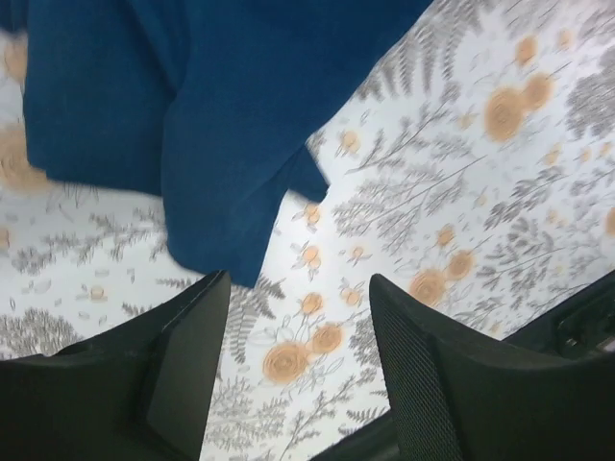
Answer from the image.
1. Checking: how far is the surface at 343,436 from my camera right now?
~36.8 cm.
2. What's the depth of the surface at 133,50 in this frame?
~21.4 cm.
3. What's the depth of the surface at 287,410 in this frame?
~33.7 cm.
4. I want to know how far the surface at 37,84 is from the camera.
~20.5 cm.
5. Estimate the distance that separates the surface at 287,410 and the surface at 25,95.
~30.3 cm.
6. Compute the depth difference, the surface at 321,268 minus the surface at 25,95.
~10.6 cm.
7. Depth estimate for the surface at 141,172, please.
~23.8 cm.
